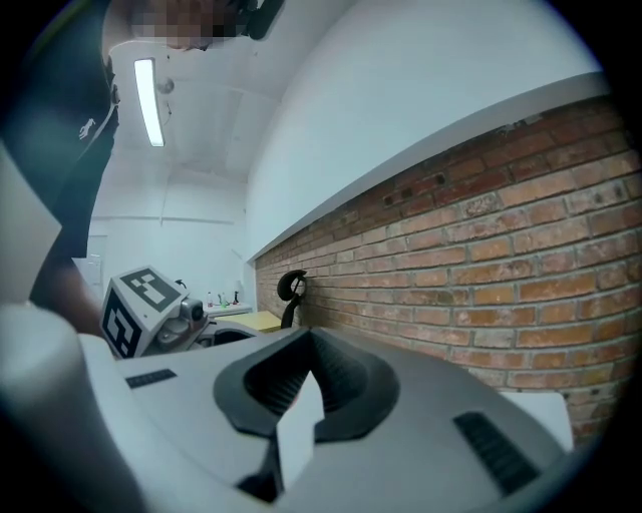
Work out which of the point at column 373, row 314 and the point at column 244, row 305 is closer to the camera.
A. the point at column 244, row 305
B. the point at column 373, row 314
B. the point at column 373, row 314
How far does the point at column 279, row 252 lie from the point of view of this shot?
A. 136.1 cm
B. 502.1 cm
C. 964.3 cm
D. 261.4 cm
A. 136.1 cm
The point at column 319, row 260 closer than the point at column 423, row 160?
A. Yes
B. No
B. No
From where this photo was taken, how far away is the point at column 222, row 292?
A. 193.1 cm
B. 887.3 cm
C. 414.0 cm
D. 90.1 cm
A. 193.1 cm
